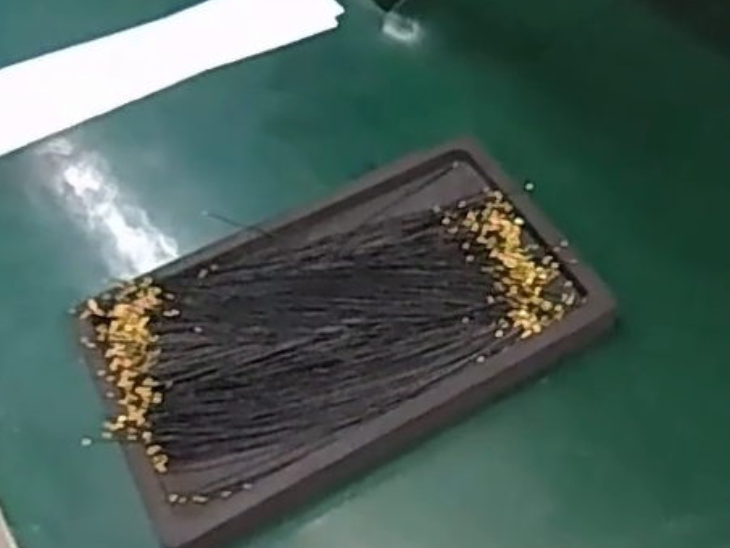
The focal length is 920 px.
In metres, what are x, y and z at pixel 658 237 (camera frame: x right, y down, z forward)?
(0.165, -0.021, 0.504)

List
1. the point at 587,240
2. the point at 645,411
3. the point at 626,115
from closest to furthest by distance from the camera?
the point at 645,411 → the point at 587,240 → the point at 626,115

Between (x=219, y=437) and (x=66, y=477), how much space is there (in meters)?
0.076

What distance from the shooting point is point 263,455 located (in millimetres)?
447

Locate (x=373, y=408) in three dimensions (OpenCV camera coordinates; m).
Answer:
(0.005, 0.065, 0.449)

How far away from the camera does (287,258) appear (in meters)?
0.517

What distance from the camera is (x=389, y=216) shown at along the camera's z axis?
0.526m

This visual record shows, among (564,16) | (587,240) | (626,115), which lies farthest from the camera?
(564,16)

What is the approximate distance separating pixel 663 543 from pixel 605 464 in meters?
0.046

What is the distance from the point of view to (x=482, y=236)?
0.496 metres

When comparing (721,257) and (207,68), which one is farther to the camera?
(207,68)

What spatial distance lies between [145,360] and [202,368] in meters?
0.028

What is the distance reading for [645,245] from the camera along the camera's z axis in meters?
0.502

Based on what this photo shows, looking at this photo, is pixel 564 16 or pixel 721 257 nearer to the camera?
pixel 721 257

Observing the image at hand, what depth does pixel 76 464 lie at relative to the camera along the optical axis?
0.467 metres

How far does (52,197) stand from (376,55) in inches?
8.93

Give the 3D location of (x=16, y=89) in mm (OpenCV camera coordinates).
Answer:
(-229, -123, 652)

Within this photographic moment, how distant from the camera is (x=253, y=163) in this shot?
599mm

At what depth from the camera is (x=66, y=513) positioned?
0.453 meters

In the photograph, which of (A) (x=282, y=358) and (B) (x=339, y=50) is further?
(B) (x=339, y=50)

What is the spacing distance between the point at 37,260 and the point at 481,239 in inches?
10.10

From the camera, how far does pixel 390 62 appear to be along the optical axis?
0.632 m

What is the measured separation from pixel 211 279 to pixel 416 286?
111 millimetres
